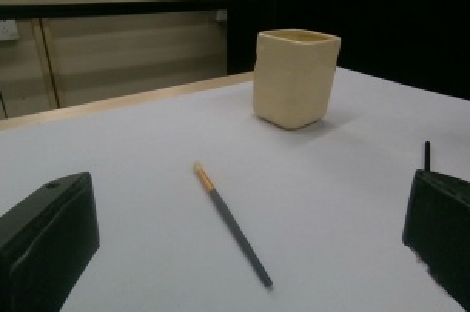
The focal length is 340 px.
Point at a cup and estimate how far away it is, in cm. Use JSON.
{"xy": [298, 53], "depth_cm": 37.8}
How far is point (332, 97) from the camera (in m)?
0.55
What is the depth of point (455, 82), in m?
0.82
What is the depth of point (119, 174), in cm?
32.6
